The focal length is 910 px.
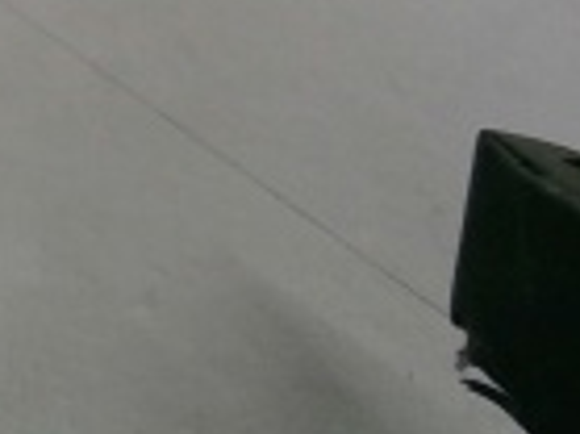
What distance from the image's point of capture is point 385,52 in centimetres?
16.3

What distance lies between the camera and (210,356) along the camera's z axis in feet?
0.43

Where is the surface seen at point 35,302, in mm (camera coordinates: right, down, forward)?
(-36, 13, 127)

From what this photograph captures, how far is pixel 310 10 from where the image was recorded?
0.539 feet

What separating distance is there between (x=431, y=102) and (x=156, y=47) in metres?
0.05

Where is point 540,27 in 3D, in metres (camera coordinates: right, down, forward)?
(0.043, -0.034, 0.174)

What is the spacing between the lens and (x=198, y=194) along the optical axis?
14.1 cm

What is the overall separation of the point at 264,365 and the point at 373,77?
56 millimetres

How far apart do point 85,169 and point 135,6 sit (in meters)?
0.04

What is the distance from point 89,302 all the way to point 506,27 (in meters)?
0.09

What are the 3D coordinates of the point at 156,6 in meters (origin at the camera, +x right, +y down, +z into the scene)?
(-0.023, -0.037, 0.158)

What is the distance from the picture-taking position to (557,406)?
7.9 cm

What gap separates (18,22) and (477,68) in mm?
79

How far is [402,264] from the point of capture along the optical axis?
144 mm

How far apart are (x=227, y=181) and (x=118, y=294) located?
0.03m

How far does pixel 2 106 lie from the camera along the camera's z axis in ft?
0.46

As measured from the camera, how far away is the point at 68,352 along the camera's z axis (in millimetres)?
125

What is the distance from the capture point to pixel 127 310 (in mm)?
130

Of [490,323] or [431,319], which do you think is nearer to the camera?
[490,323]
